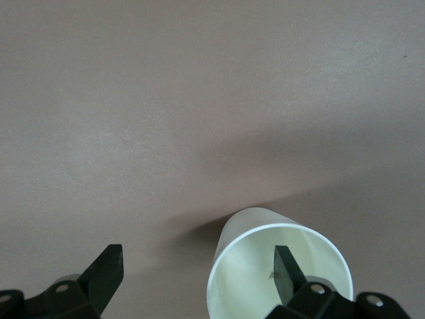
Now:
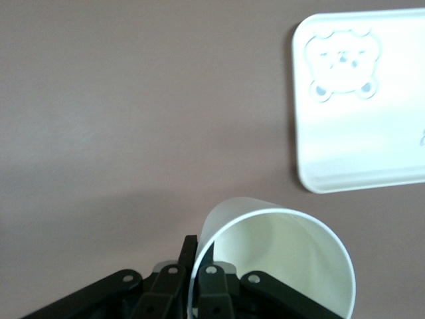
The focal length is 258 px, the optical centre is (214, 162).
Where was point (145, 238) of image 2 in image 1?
[283, 120]
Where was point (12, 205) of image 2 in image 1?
[81, 99]
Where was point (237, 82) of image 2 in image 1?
out of view
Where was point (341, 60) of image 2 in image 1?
out of view
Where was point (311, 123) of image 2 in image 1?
out of view
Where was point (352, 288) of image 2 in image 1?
moved
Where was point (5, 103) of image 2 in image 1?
out of view
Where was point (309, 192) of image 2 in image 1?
out of view
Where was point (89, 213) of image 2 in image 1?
[192, 94]
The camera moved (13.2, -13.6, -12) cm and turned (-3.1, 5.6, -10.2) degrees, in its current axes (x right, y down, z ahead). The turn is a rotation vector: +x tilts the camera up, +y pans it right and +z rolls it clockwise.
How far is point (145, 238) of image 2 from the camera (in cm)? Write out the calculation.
Match in image 1: (283, 120)
Lens distortion: small
Without the rotation = (283, 120) rotated by (3.1, -5.6, 10.2) degrees = (265, 117)
Disparity in y = 117 − 238 = -121 px
Pixels from centre = 117 − 162 = -45 px
Depth = (focal length × move down − pixels from centre × move ahead) ÷ disparity = (258 × (-13.6) − (-45) × (-12)) ÷ (-121) = (-3508.8 − 540) ÷ (-121) = -4048.8 ÷ (-121) = 33.5 cm
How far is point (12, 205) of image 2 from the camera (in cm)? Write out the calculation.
Match in image 1: (81, 99)
Lens distortion: small
Without the rotation = (81, 99) rotated by (3.1, -5.6, 10.2) degrees = (61, 53)
Disparity in y = 53 − 205 = -152 px
Pixels from centre = 53 − 162 = -109 px
Depth = (focal length × move down − pixels from centre × move ahead) ÷ disparity = (258 × (-13.6) − (-109) × (-12)) ÷ (-152) = (-3508.8 − 1308) ÷ (-152) = -4816.8 ÷ (-152) = 31.7 cm
